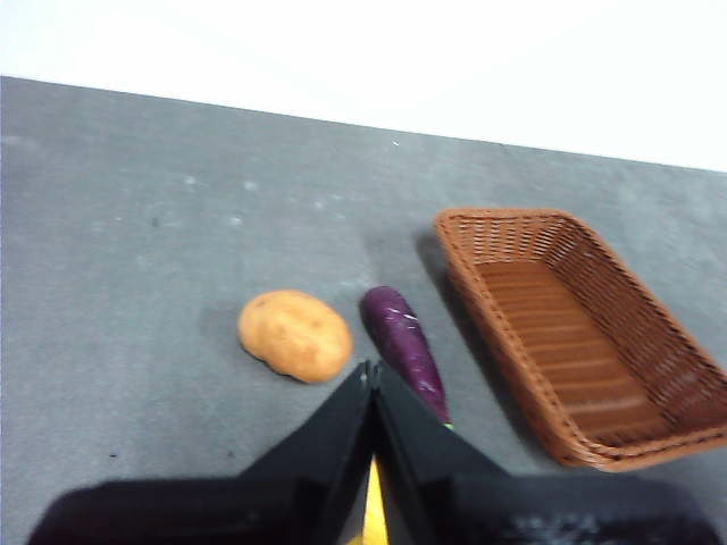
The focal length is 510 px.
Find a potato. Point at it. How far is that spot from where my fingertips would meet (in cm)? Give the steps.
Where the fingertips would meet: pixel (371, 377), depth: about 13.3 cm
Potato: pixel (289, 328), depth: about 38.0 cm
Ahead = object depth - fingertip depth = 38.0 - 13.3 = 24.7 cm
Right of the fingertips: about -6.1 cm
Down from the fingertips: about 1.4 cm
Straight-line distance = sqrt(ahead^2 + right^2 + down^2) = sqrt(24.7^2 + (-6.1)^2 + 1.4^2) = 25.5 cm
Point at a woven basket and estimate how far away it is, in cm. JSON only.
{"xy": [619, 392], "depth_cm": 48.0}
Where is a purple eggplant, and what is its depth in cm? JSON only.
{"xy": [390, 318], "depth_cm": 43.8}
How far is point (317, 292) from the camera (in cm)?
49.4
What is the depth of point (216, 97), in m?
0.730
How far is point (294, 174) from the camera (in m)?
0.644
